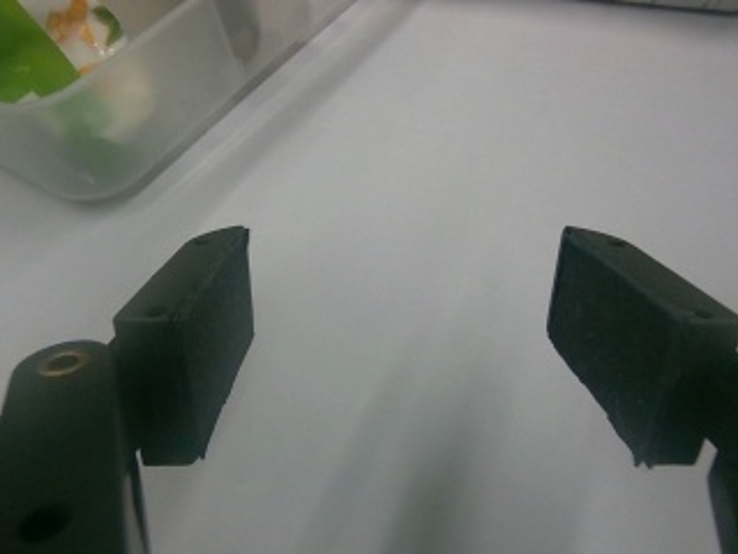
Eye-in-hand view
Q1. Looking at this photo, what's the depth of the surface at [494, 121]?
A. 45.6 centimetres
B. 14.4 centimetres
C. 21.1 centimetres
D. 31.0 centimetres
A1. C. 21.1 centimetres

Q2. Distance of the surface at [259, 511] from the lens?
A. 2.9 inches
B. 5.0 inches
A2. B. 5.0 inches

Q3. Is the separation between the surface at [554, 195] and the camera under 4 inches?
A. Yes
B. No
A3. B. No

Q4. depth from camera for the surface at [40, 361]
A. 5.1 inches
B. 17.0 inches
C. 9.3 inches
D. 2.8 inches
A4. D. 2.8 inches

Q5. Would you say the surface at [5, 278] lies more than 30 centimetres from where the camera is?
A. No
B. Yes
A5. A. No

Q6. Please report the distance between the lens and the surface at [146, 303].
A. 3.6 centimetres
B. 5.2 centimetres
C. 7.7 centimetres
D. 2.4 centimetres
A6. C. 7.7 centimetres

